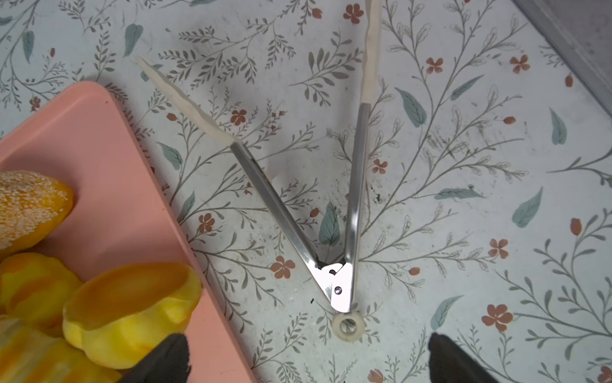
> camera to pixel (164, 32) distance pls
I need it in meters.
approx. 0.256 meters
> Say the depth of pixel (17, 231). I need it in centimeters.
approx. 21.5 centimeters
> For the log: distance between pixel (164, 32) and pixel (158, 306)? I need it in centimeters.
approx. 22.9 centimeters
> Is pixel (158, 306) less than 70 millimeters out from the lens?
no
